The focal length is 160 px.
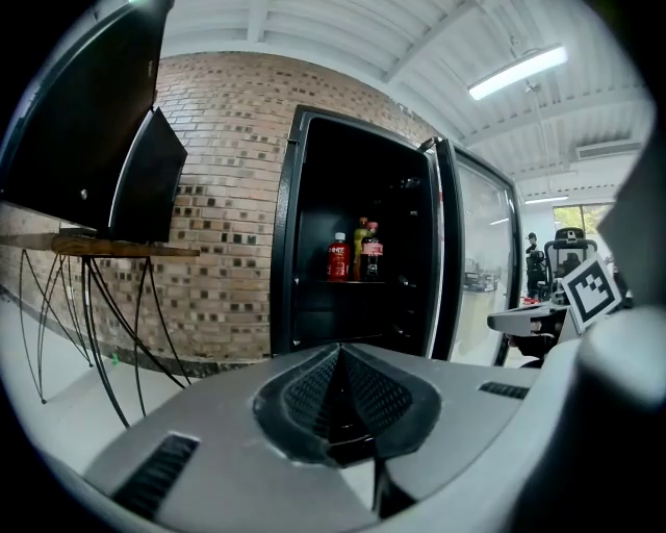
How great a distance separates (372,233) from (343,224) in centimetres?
19.1

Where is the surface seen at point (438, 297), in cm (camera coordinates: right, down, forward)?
(25.2, 7.7, 33.8)

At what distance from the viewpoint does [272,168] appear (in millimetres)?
761

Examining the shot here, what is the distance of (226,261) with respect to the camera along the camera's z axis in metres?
0.713

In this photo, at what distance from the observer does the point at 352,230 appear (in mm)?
591

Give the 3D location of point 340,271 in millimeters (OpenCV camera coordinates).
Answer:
(17, 17, 457)

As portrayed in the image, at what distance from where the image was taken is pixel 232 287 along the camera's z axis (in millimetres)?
730

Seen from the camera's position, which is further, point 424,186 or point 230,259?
point 230,259

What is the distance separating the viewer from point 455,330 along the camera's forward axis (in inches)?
11.30

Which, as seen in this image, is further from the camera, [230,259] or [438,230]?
[230,259]

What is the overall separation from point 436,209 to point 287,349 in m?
0.448

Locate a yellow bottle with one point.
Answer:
(358,238)

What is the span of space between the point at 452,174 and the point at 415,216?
0.461 feet

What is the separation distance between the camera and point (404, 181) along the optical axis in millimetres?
376

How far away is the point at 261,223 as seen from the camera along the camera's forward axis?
767 mm

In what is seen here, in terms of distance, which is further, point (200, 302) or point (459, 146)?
point (200, 302)

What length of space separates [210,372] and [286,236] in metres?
1.016

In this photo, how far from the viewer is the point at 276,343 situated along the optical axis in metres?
0.245
